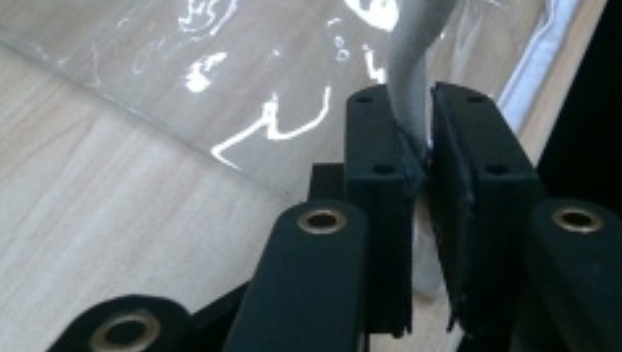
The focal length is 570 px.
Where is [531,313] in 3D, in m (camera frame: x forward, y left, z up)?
(0.082, -0.033, -0.020)

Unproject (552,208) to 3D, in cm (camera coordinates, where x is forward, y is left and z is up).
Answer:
(7.8, -3.4, -0.5)

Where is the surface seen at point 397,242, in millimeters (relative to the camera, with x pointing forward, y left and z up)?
(87, -13, -10)

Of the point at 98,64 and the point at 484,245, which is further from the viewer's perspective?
the point at 98,64

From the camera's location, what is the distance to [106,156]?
17.4 cm

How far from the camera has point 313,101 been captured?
0.585 ft

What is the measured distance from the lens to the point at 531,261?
0.248 ft

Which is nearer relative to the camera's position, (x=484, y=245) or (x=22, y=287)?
(x=484, y=245)

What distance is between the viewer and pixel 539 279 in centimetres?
7.3

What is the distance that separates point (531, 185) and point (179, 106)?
126mm

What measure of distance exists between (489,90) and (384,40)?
1.53 inches

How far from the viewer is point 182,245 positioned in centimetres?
15.9

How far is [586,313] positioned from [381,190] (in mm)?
34

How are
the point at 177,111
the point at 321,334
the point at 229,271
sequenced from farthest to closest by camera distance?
the point at 177,111
the point at 229,271
the point at 321,334

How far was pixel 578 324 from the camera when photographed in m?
0.06

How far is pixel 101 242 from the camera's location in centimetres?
16.2

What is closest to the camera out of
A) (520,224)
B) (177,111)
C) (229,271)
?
(520,224)

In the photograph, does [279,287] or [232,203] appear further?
[232,203]

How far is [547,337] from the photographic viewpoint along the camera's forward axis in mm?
78

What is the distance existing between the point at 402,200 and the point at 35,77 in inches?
5.88

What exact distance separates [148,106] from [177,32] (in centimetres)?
3.0

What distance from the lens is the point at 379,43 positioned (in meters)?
0.19

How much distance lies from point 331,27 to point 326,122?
0.124 feet
